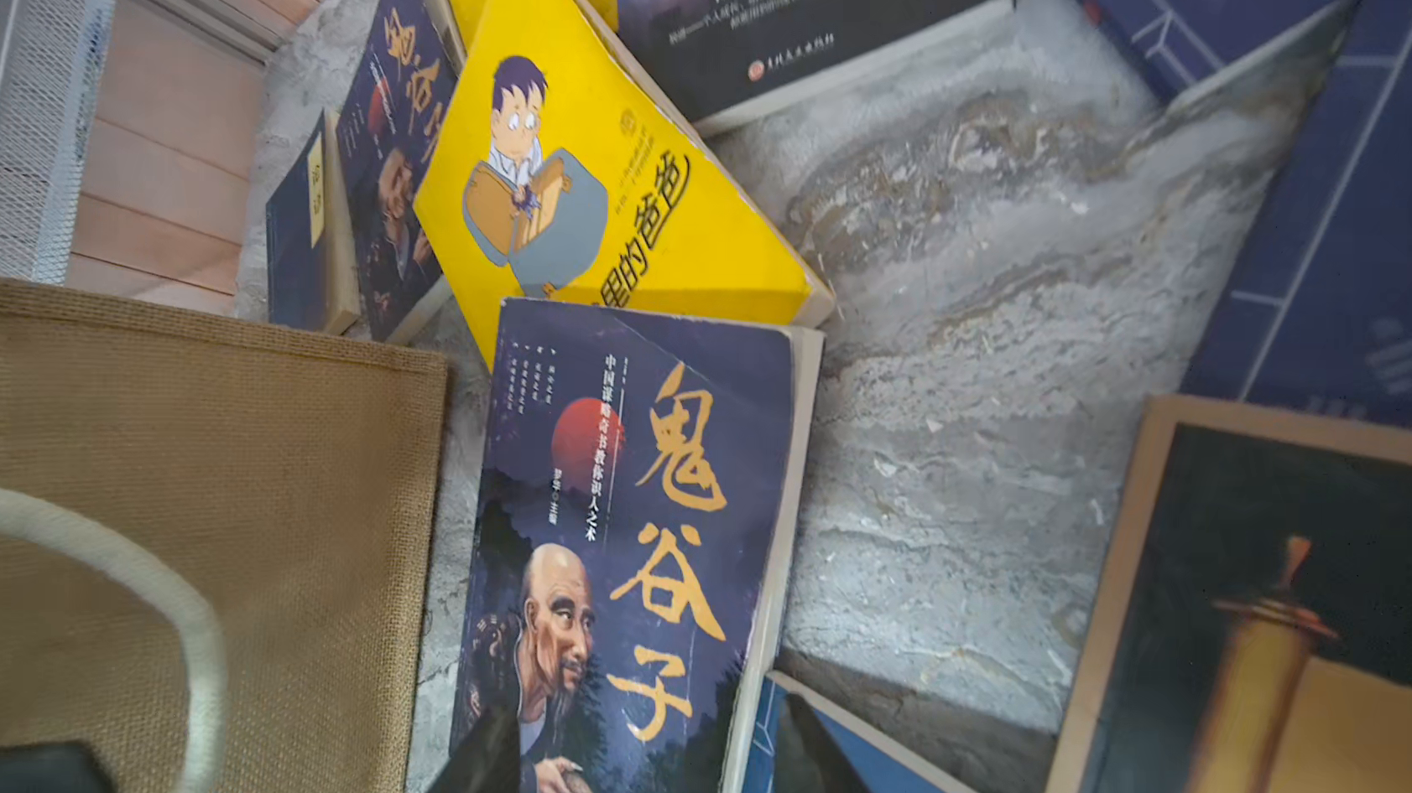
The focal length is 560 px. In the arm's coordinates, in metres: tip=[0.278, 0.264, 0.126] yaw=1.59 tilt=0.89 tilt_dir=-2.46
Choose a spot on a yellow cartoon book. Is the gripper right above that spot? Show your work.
Yellow cartoon book: pixel (627, 200)
Spot straight below the gripper: (869, 633)
Gap right in the image ≈ -0.076 m
Gap up in the image ≈ 0.156 m
Image right, in the arm's axes = (cos(yaw), sin(yaw)) = (cos(1.59), sin(1.59)) = (-0.019, 1.000)
Image up, in the arm's axes = (-sin(yaw), cos(yaw)) = (-1.000, -0.019)
Move = gap right · image right + gap up · image up = -0.076 · (-0.019, 1.000) + 0.156 · (-1.000, -0.019) = (-0.155, -0.079) m
New position = tip + move = (0.278, 0.264) + (-0.155, -0.079) = (0.123, 0.185) m
Distance to move = √((-0.155)² + (-0.079)²) = 0.174 m
Lined up (within 0.02 m)? 0.174 ≥ 0.02, so no
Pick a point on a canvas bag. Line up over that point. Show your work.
Canvas bag: pixel (182, 401)
Spot straight below the gripper: (869, 633)
Gap right in the image ≈ -0.233 m
Gap up in the image ≈ 0.079 m
Image right, in the arm's axes = (cos(yaw), sin(yaw)) = (cos(1.59), sin(1.59)) = (-0.019, 1.000)
Image up, in the arm's axes = (-sin(yaw), cos(yaw)) = (-1.000, -0.019)
Move = gap right · image right + gap up · image up = -0.233 · (-0.019, 1.000) + 0.079 · (-1.000, -0.019) = (-0.075, -0.235) m
New position = tip + move = (0.278, 0.264) + (-0.075, -0.235) = (0.203, 0.029) m
Distance to move = √((-0.075)² + (-0.235)²) = 0.247 m
Lined up to begin with (within 0.02 m)? 0.247 ≥ 0.02, so no
